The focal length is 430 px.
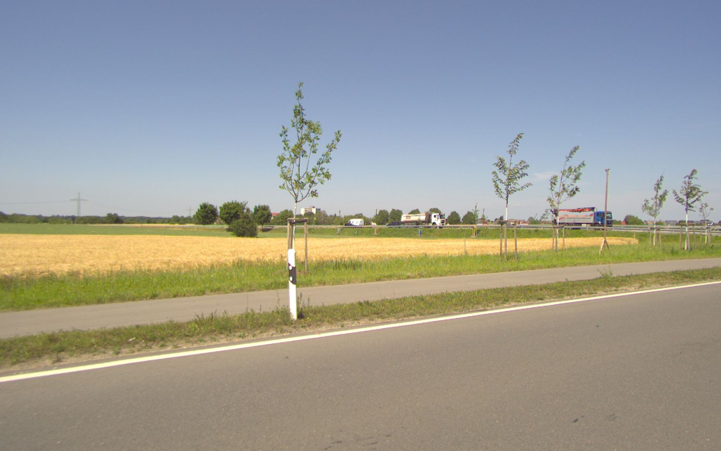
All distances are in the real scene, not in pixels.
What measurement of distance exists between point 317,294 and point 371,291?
1.29m

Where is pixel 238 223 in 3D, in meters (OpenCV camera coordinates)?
(-21.89, -0.25, 76.36)

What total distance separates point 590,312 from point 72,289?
1098 cm

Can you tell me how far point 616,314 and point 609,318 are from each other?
31 cm

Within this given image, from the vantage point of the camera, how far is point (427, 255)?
19.6 meters

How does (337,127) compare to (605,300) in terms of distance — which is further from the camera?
(337,127)

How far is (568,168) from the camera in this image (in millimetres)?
27558

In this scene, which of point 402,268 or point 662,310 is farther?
point 402,268

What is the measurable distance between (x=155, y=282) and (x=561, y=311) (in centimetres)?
958

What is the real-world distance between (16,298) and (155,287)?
264cm

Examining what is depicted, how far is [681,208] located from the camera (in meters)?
26.7

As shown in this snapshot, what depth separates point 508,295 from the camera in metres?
8.19

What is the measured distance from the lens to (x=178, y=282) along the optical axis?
11.5 m

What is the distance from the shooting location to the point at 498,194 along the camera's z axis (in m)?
19.4

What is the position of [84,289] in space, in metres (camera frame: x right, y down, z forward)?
(-6.69, 1.48, 10.26)

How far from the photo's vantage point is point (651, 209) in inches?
1465

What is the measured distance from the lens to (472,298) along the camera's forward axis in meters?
7.82

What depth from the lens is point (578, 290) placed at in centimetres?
892

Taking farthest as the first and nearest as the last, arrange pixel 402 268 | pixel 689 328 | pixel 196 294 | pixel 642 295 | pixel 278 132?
pixel 402 268
pixel 278 132
pixel 196 294
pixel 642 295
pixel 689 328

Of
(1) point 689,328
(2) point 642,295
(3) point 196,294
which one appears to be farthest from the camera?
(3) point 196,294

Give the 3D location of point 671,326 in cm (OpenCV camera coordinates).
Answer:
(435, 135, 613)

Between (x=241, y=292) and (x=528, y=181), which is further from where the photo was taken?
(x=528, y=181)

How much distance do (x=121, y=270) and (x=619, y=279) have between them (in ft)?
42.7
